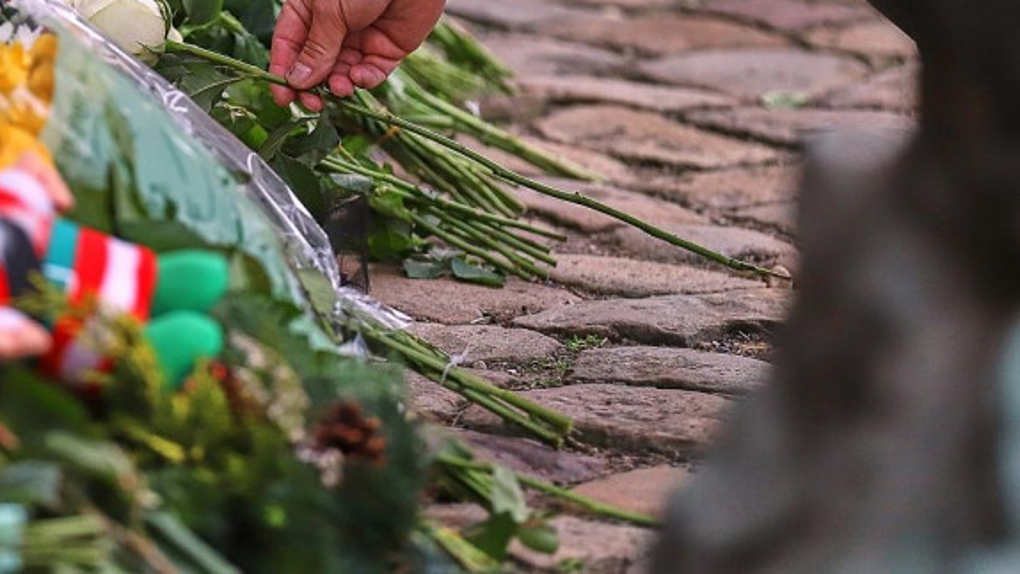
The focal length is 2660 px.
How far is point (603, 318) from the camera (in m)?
2.047
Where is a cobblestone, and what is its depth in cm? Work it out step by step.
Pixel: (667, 317)
Edges: (517, 324), (784, 310)
Size in the image = √((784 - 517)² + (324 - 310)²) = 267 px
Physical size ≈ 20.7 cm
Depth = focal length · physical size / size in the image = 2660 · 20.7 / 267 = 206.2 cm
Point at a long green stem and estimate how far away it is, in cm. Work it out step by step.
Pixel: (489, 166)
Edges: (175, 43), (772, 272)
Size in the image = √((772 - 175)² + (272 - 43)²) = 639 px
Physical size ≈ 46.3 cm
Depth = focal length · physical size / size in the image = 2660 · 46.3 / 639 = 192.7 cm
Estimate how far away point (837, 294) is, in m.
1.320
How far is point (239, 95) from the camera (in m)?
2.019
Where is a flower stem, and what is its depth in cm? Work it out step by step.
Pixel: (548, 489)
Edges: (436, 457), (658, 525)
Size in the image = √((658 - 436)² + (525 - 457)²) = 232 px
Physical size ≈ 14.3 cm
Depth = focal length · physical size / size in the image = 2660 · 14.3 / 232 = 164.0 cm
